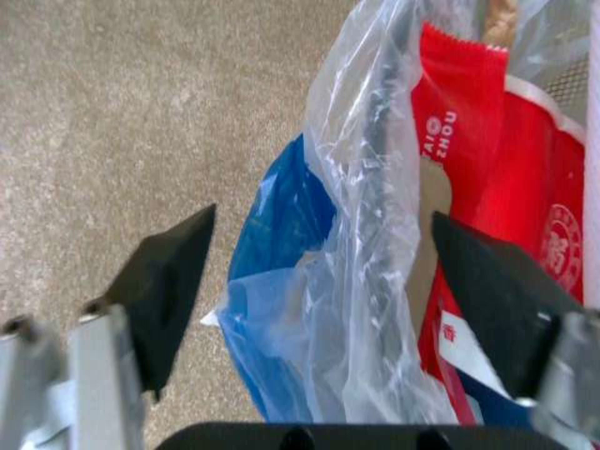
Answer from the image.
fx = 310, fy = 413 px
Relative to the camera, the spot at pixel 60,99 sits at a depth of 35 cm.
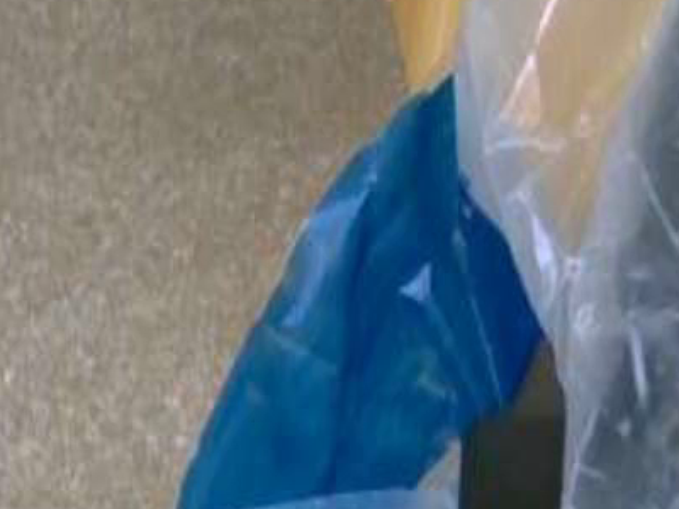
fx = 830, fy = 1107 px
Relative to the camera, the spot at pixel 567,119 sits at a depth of 12 cm.
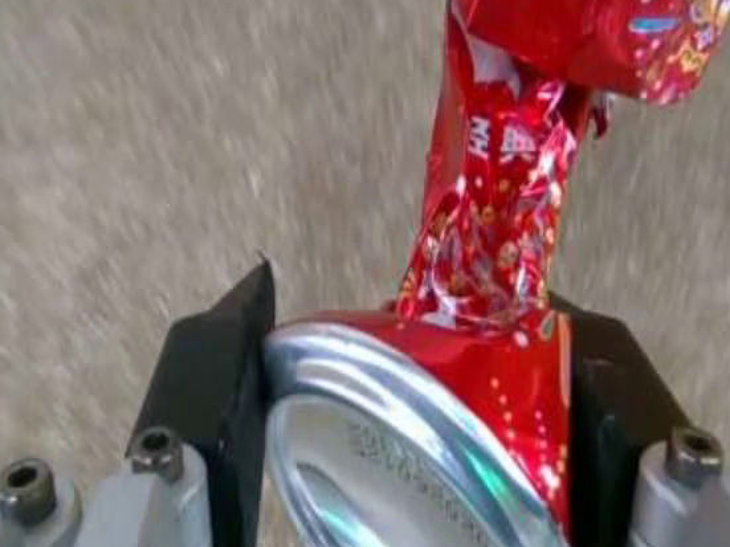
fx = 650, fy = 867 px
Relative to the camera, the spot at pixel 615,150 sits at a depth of 27 cm.
